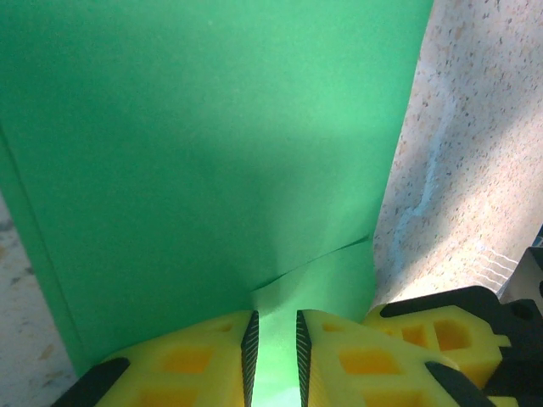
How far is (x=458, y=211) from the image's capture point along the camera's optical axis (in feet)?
0.593

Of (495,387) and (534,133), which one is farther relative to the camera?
(534,133)

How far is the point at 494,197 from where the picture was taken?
0.721 ft

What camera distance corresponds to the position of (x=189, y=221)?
6.7cm

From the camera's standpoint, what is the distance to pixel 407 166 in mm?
120

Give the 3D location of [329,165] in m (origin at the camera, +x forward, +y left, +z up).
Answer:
(0.090, -0.016, 0.010)

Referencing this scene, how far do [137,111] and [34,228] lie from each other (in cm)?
2.3

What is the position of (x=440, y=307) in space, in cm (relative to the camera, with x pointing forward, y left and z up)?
(11.5, -6.0, -3.7)

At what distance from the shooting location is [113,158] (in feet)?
0.173

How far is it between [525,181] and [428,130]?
0.213m

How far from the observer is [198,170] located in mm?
64

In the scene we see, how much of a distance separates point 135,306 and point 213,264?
0.018 m

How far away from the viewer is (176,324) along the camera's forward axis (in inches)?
2.97

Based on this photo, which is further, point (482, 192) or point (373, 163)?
point (482, 192)

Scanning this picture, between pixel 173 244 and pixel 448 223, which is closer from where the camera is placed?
pixel 173 244

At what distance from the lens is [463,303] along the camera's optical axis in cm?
11.3
